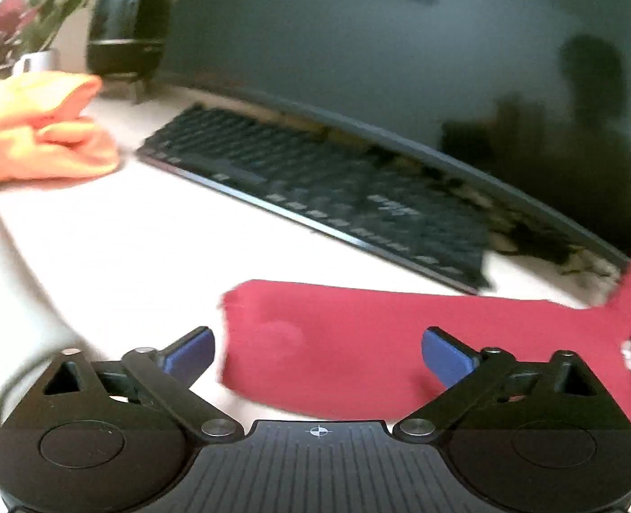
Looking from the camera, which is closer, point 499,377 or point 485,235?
point 499,377

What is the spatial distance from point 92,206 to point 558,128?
436mm

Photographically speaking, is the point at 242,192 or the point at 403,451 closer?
the point at 403,451

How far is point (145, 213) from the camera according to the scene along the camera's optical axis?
0.254 m

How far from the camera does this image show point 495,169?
27.0 centimetres

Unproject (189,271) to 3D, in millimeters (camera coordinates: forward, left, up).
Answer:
(217, 87, -11)

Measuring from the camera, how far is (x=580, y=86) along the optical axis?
0.202 m

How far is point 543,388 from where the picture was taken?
2.50 inches

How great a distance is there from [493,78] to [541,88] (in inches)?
1.90

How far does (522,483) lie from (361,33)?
0.341 meters

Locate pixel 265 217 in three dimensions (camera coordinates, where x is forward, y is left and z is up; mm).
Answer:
(278, 42, 33)

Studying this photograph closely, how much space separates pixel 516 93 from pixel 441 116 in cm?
8.0

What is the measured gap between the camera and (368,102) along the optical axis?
292mm

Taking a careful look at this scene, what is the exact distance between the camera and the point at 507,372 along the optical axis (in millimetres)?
79

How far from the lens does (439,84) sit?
0.258 metres

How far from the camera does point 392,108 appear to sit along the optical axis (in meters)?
0.285

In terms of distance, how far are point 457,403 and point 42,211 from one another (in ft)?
1.092

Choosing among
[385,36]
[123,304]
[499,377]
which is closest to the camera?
[499,377]

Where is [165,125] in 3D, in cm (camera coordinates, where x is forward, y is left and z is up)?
(34.0, 17.9, 15.4)

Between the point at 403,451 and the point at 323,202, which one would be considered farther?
the point at 323,202

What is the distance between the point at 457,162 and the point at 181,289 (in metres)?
0.260

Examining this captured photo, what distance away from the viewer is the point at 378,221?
27.6 centimetres

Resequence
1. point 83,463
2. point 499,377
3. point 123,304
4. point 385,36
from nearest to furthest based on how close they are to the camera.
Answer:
point 83,463
point 499,377
point 123,304
point 385,36
